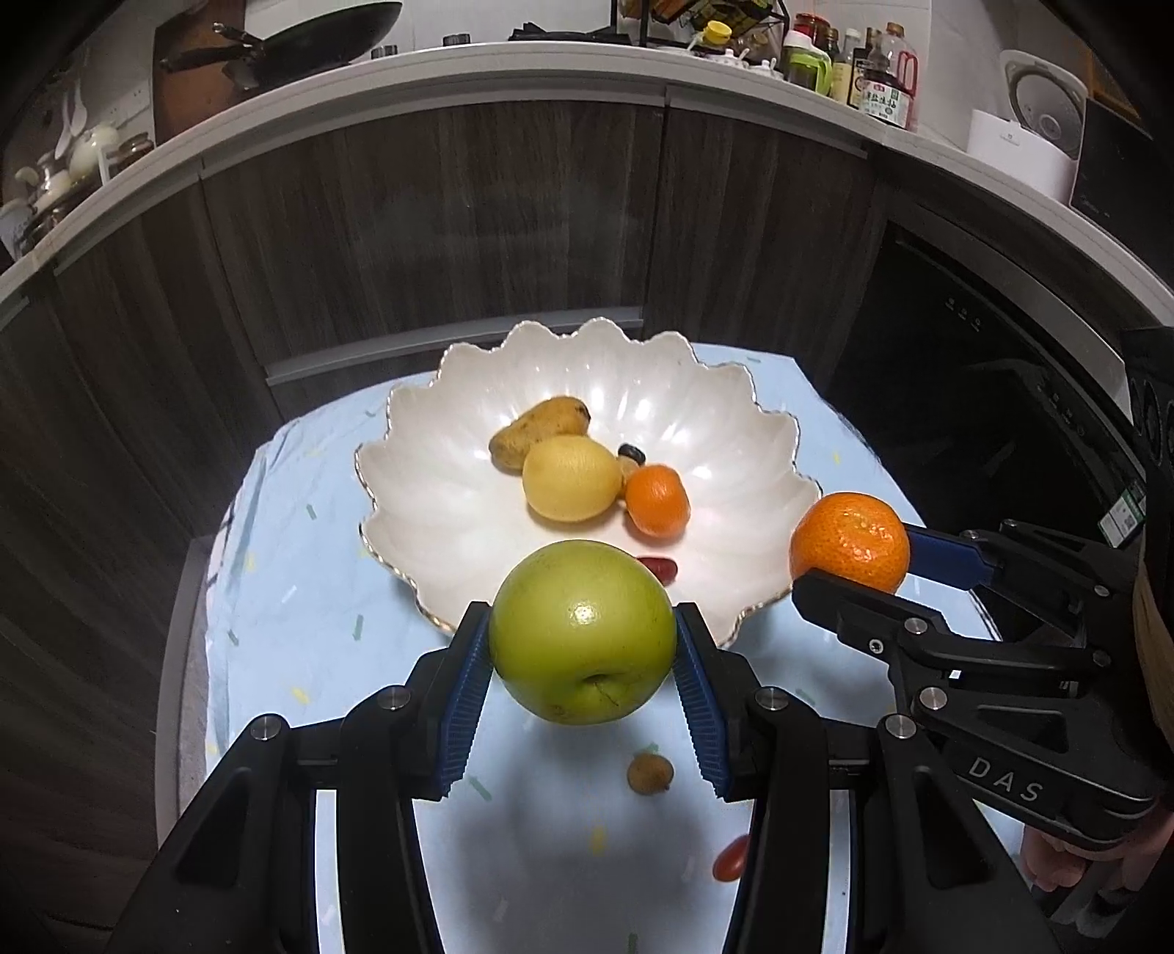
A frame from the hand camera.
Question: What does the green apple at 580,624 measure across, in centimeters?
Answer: Approximately 4 cm.

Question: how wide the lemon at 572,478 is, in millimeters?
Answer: Approximately 61 mm.

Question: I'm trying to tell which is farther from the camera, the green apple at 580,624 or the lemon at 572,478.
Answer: The lemon.

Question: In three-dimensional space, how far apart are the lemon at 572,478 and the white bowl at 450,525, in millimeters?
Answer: Approximately 89 mm.

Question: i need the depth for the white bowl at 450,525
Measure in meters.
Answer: Approximately 0.29 m.

